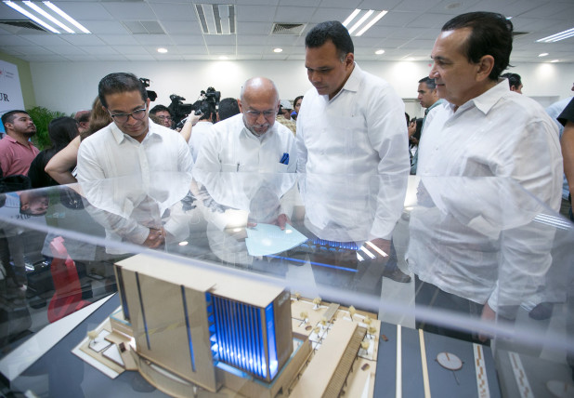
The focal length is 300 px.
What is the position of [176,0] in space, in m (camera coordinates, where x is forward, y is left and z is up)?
(4.46, 1.66, 2.96)

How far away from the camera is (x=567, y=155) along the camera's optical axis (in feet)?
4.20

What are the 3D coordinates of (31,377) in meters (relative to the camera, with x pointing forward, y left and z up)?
(0.60, 0.52, -0.36)

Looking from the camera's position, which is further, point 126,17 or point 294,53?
point 294,53

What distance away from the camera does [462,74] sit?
109 cm

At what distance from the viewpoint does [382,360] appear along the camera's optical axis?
2.04 ft

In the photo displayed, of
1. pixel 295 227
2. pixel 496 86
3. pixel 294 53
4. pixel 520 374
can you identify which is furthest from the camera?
pixel 294 53

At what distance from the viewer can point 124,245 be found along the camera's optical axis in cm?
77

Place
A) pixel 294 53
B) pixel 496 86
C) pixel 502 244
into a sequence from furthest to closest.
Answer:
pixel 294 53, pixel 496 86, pixel 502 244

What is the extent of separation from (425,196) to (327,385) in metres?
0.66

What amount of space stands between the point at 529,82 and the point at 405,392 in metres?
12.3

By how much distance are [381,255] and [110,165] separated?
5.08 ft

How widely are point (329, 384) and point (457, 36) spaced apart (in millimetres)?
1179

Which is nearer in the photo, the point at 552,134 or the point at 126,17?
the point at 552,134

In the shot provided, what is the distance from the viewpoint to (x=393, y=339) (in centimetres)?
66

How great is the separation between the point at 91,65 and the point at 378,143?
8912 mm

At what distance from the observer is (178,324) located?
1.75 feet

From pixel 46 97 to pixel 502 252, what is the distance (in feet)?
33.5

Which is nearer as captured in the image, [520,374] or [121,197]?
[520,374]

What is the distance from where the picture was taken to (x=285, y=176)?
136 centimetres

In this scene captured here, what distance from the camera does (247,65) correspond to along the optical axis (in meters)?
8.16

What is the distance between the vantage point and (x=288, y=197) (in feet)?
3.59

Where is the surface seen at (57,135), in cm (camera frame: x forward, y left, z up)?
(249, 192, 53)
